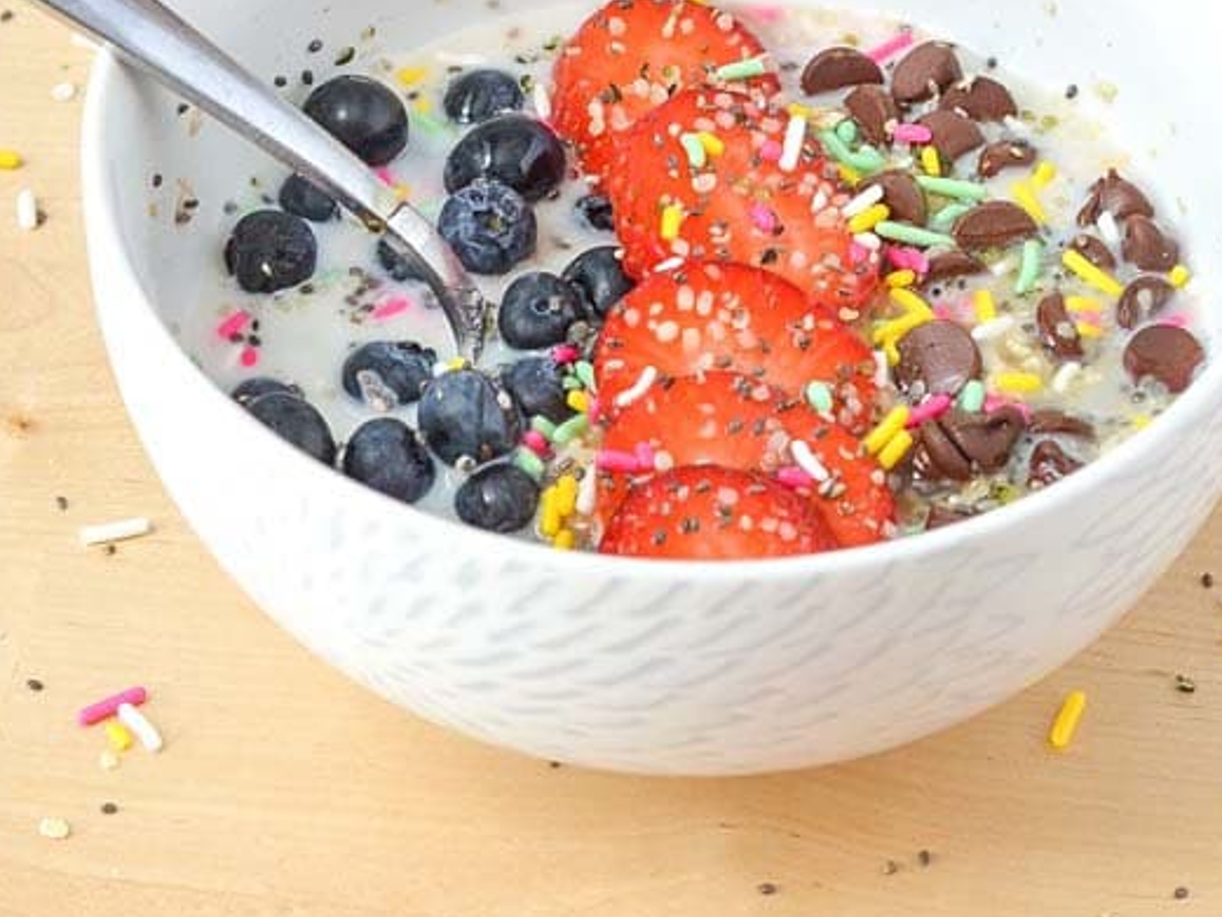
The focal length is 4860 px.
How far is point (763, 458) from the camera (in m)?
0.562
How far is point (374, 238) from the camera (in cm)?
61.6
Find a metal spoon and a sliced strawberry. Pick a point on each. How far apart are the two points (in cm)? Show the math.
Metal spoon: at (92, 1), depth ≈ 58.3 cm
Sliced strawberry: at (761, 444), depth ≈ 56.2 cm
Gap in the image plane ≈ 9.4 cm
Depth gap = 58.3 - 56.2 = 2.1 cm
Straight-line distance = √(gap in the image plane² + depth gap²) = √(9.4² + 2.1²) = 9.6 cm
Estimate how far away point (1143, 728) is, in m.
0.588
